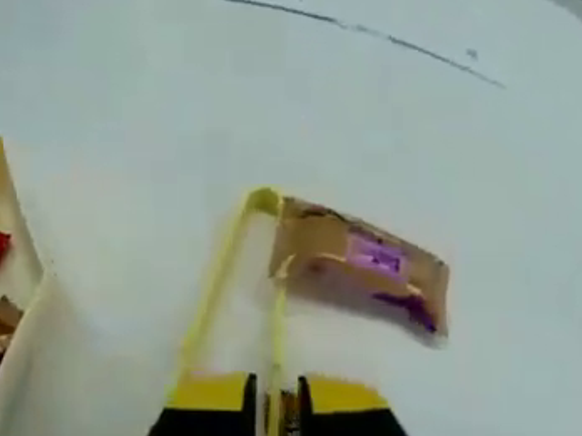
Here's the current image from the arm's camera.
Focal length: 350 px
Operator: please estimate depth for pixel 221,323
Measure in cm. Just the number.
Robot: 14
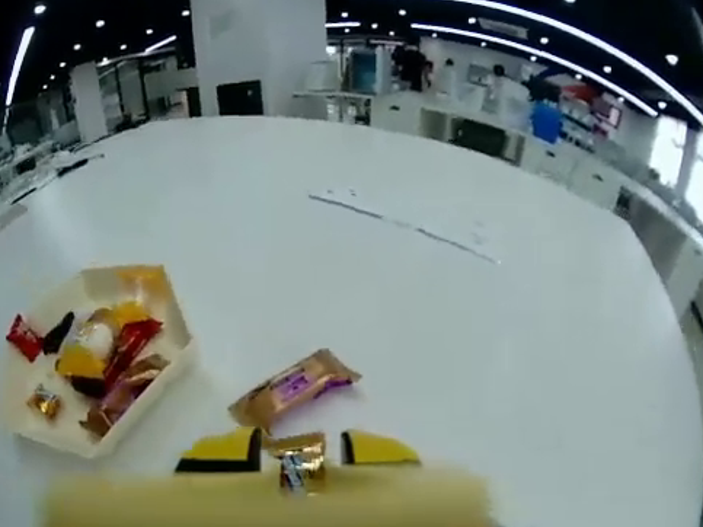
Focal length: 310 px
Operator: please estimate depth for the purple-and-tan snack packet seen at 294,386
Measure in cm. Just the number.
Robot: 19
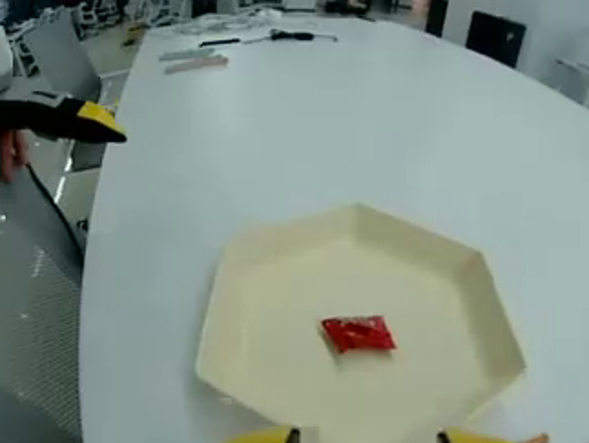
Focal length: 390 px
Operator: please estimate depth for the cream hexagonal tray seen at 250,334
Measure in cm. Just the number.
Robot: 25
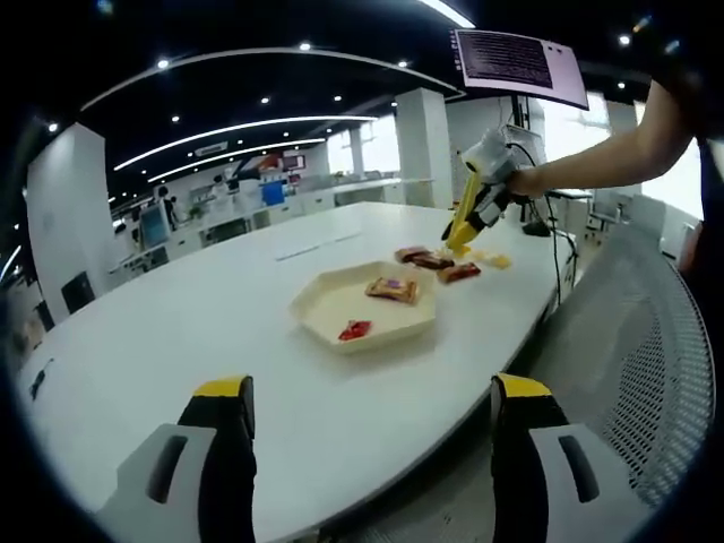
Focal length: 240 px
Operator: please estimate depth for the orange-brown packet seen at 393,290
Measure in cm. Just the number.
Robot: 36
